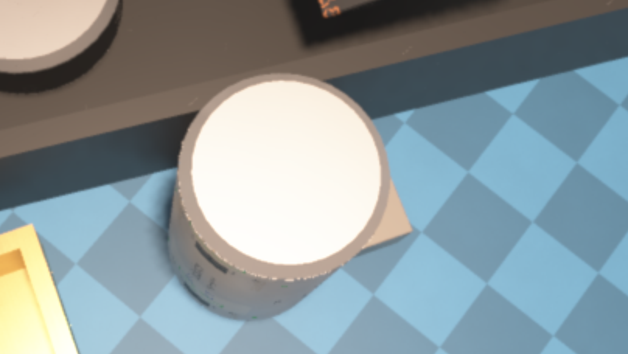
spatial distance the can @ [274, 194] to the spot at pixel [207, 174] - 2.1 cm
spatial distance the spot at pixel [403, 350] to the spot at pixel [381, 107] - 10.2 cm
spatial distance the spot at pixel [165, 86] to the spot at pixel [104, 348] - 11.6 cm
